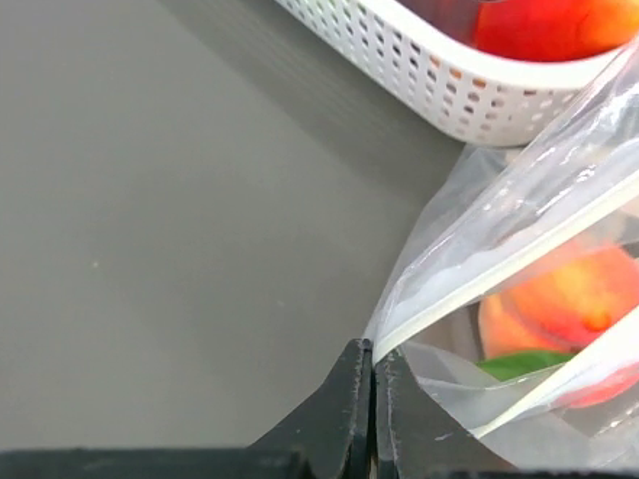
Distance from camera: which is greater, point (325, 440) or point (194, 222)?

point (194, 222)

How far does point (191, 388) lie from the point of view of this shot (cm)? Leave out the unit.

26.9

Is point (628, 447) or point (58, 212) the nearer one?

point (628, 447)

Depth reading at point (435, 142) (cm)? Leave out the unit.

32.4

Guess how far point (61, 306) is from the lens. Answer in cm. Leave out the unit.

29.2

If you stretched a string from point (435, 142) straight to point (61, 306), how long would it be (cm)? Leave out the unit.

21.7

